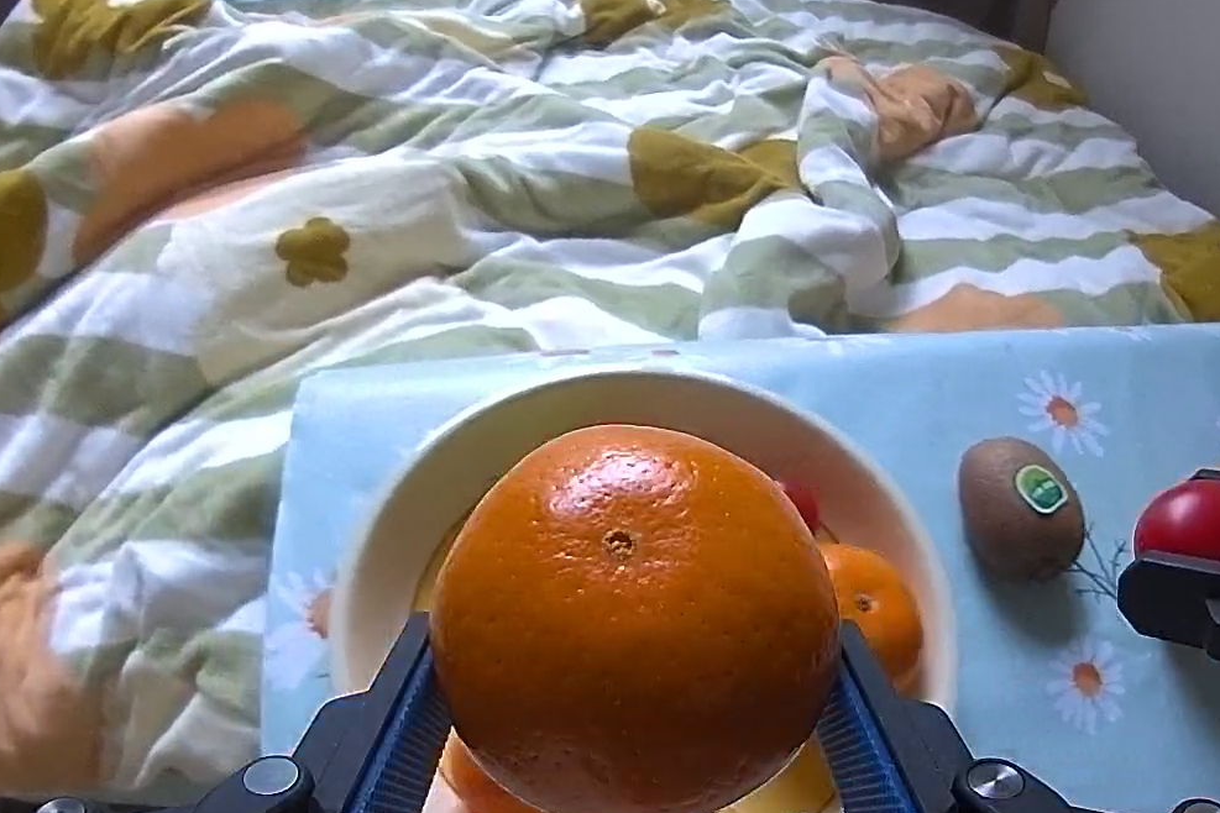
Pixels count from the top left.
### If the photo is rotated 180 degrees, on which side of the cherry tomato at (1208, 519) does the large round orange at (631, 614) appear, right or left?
Right.

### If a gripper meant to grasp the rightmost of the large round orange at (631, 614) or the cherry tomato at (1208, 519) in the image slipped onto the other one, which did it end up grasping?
The large round orange.

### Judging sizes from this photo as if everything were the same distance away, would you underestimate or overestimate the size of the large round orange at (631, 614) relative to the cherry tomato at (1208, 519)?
Overestimate.

